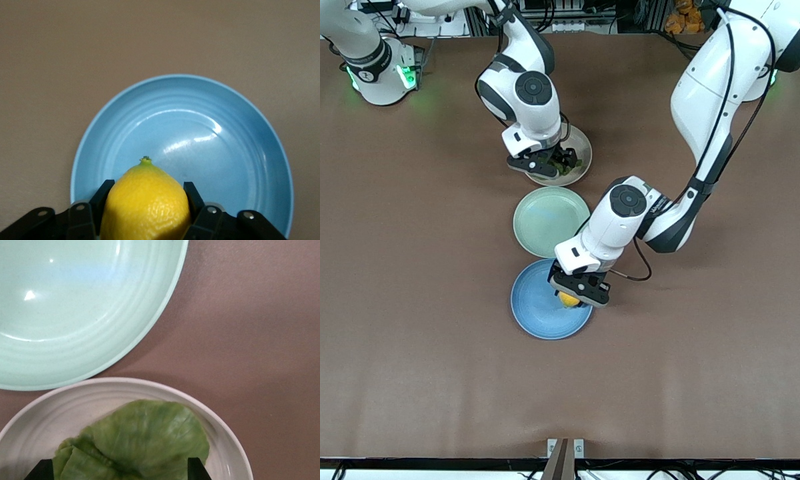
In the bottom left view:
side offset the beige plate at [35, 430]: left 6 cm
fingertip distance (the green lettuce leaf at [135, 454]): 2 cm
